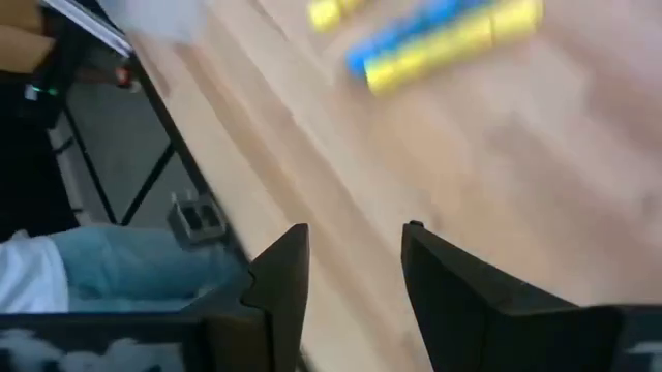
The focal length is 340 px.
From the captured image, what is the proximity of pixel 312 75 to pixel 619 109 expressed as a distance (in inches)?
9.04

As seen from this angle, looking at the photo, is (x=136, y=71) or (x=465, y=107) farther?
(x=136, y=71)

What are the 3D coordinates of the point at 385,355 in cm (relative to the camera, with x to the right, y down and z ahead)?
(4.7, 14.3, 27.9)

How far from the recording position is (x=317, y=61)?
315 millimetres

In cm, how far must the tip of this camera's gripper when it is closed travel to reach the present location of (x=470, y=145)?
17.0

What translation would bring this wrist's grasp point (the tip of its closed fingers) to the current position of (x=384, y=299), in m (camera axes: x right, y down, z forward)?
(0.036, 0.077, 0.171)

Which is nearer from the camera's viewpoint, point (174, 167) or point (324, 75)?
point (324, 75)

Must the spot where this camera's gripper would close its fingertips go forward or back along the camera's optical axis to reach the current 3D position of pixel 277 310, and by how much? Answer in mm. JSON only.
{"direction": "back", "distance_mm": 47}

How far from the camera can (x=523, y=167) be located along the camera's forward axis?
0.740 ft

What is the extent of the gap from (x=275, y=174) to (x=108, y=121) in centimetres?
235.4

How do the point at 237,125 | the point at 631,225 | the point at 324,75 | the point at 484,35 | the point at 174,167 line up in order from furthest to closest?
the point at 174,167, the point at 237,125, the point at 324,75, the point at 484,35, the point at 631,225

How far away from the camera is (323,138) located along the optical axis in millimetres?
312

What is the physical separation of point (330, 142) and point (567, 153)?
178 millimetres

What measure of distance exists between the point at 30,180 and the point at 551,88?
306.9cm

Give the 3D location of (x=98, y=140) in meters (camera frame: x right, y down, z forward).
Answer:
(-1.556, -0.300, 2.269)

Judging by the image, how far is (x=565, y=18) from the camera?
0.21 metres

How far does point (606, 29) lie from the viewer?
0.662 ft

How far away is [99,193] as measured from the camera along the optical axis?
2.27 m

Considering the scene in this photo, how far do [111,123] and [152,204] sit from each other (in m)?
0.70

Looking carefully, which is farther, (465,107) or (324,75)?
(324,75)

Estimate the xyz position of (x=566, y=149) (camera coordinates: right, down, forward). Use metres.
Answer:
(0.151, -0.022, 0.213)

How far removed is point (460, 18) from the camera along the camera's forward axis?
0.24 meters

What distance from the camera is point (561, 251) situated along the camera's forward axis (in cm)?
21.4

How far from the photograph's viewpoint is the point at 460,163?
0.811ft

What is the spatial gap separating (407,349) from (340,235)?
0.350 feet

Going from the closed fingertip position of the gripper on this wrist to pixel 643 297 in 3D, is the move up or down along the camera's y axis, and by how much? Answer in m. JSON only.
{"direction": "down", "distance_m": 0.047}

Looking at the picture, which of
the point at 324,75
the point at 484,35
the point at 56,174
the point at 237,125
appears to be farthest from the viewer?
the point at 56,174
